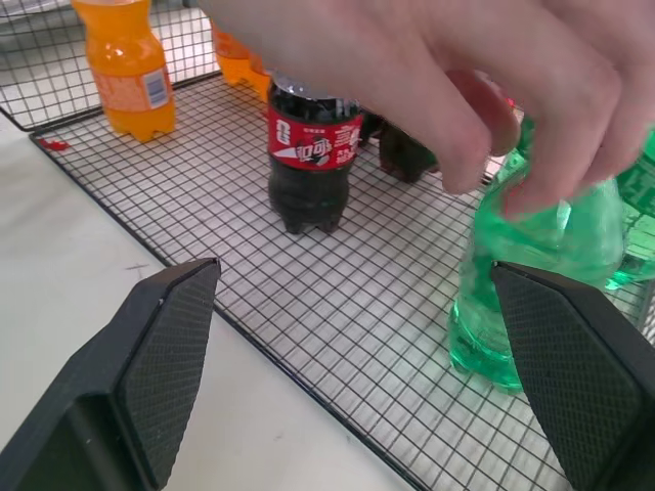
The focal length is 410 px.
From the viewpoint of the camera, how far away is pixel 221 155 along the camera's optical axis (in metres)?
0.38

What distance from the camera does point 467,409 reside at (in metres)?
0.23

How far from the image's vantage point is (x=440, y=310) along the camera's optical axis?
10.92 inches

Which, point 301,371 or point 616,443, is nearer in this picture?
point 616,443

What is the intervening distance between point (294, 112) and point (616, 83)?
0.556 ft

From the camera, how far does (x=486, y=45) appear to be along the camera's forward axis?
0.11m

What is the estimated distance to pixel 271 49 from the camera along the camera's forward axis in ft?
0.39

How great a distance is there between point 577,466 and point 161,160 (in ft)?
1.24

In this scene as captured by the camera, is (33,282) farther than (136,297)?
Yes

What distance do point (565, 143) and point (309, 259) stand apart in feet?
0.67

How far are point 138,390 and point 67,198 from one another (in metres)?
0.32

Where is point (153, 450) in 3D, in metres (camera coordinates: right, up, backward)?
(-0.028, -0.034, -0.065)

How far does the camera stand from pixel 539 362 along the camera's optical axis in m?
0.08

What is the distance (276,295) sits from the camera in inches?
10.84

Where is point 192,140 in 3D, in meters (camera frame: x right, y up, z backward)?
(-0.129, 0.101, -0.398)

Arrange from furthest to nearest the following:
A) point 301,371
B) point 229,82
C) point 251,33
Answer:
1. point 229,82
2. point 301,371
3. point 251,33

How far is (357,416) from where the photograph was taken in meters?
0.22

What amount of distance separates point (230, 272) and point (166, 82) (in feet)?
0.66

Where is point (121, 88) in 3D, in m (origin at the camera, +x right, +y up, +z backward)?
(-0.172, 0.132, -0.341)

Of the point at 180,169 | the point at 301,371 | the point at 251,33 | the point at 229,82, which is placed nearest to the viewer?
the point at 251,33

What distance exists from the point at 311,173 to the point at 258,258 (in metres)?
0.07

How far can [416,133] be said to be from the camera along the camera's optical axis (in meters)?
0.12
